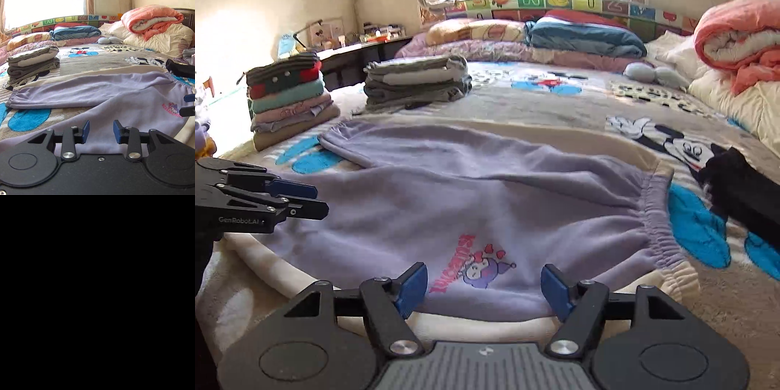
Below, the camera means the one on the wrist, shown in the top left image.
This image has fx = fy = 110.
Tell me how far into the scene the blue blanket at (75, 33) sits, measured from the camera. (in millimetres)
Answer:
Looks like 1093mm.
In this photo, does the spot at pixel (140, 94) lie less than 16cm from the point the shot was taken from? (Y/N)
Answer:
N
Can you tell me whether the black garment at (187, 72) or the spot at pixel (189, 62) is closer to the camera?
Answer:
The black garment at (187, 72), it seems.
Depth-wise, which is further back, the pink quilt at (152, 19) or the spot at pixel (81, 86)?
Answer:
It's the pink quilt at (152, 19).
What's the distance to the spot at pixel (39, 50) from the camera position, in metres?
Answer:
0.413m from the camera.
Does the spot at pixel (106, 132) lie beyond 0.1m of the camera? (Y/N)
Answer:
Y
